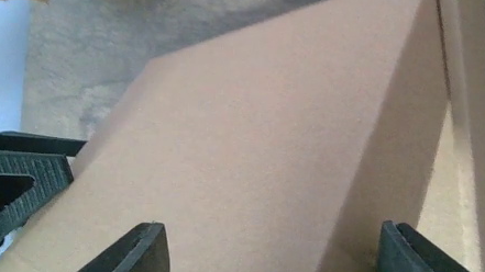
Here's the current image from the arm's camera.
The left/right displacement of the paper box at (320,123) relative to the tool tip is 13 mm right.
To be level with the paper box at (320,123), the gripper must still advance 36 mm.
